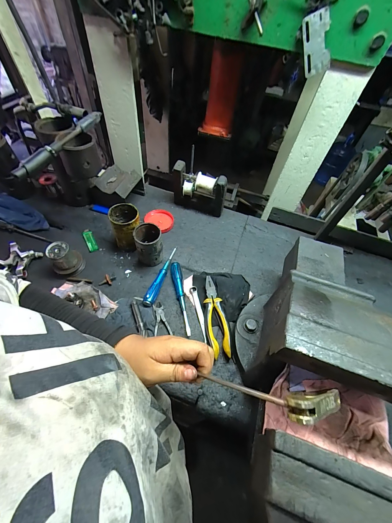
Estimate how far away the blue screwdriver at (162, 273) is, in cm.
59.2
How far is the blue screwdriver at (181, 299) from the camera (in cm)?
55.8
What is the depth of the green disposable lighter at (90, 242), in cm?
64.5
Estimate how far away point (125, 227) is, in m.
0.58
